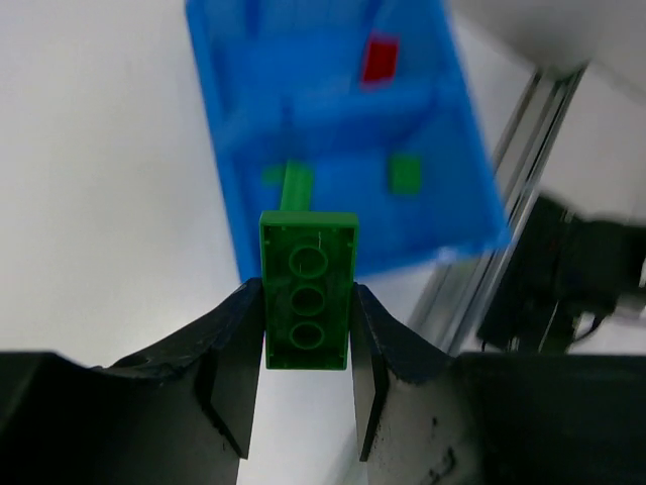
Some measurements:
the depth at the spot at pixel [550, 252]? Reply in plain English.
The spot at pixel [550, 252] lies at roughly 42.5 cm from the camera.
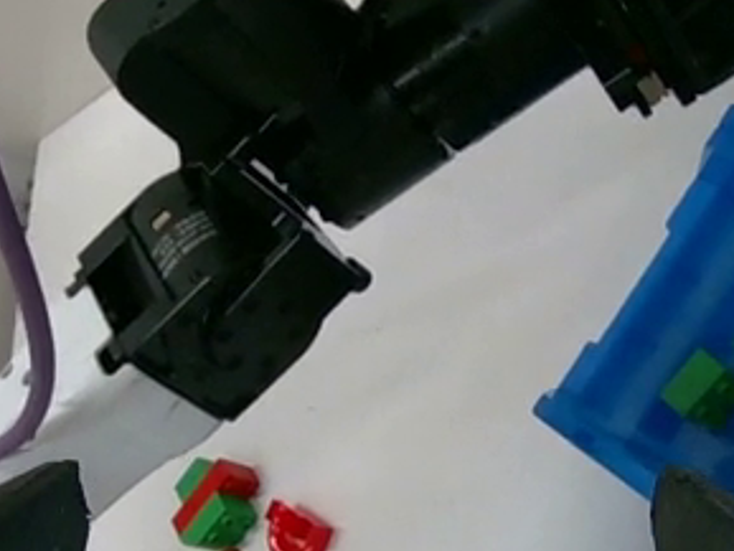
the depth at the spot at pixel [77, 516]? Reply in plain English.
The spot at pixel [77, 516] lies at roughly 14.5 cm from the camera.
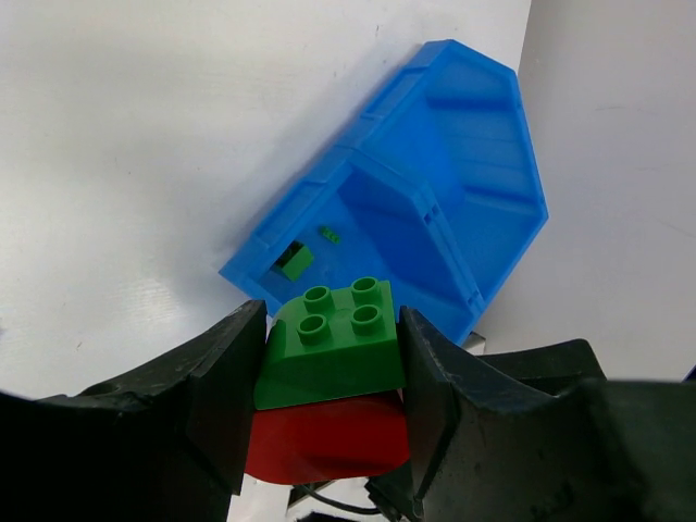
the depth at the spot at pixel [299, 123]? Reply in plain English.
The spot at pixel [299, 123] lies at roughly 38.4 cm from the camera.
